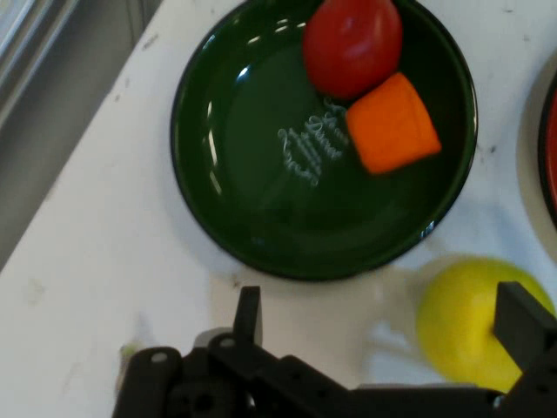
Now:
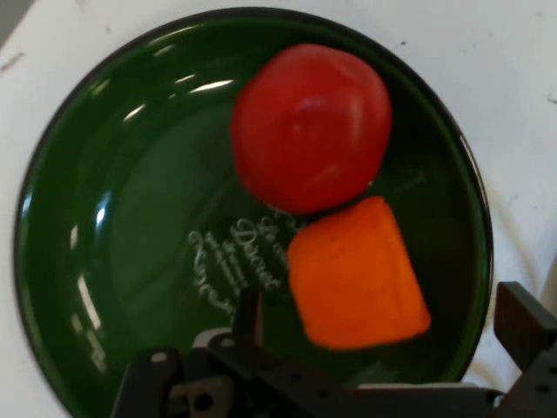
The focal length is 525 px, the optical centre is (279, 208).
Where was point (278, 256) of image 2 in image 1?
[338, 136]
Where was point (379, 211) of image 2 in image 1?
[400, 76]
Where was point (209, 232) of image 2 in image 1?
[291, 128]
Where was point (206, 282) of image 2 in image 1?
[292, 160]
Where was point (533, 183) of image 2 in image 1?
[502, 64]
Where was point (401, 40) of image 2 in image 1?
out of view
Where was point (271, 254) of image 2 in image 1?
[334, 136]
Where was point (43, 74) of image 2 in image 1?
[172, 46]
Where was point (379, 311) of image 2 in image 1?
[406, 132]
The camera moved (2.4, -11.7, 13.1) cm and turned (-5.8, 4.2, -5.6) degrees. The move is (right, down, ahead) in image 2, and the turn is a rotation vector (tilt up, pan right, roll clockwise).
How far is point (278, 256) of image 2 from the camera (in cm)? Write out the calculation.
Match in image 1: (338, 136)
Lens distortion: small
Without the rotation = (338, 136) rotated by (5.8, -4.2, 5.6) degrees = (309, 86)
Disparity in y = 86 - 256 = -170 px
Pixels from centre = 86 - 208 = -122 px
Depth = (focal length * move down - pixels from centre * move ahead) / disparity = (525 * (-11.7) - (-122) * 13.1) / (-170) = (-6142.5 - (-1598.2)) / (-170) = -4544.3 / (-170) = 26.7 cm
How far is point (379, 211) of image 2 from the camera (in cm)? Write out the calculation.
Match in image 1: (400, 76)
Lens distortion: small
Without the rotation = (400, 76) rotated by (5.8, -4.2, 5.6) degrees = (378, 31)
Disparity in y = 31 - 211 = -180 px
Pixels from centre = 31 - 208 = -177 px
Depth = (focal length * move down - pixels from centre * move ahead) / disparity = (525 * (-11.7) - (-177) * 13.1) / (-180) = (-6142.5 - (-2318.7)) / (-180) = -3823.8 / (-180) = 21.2 cm
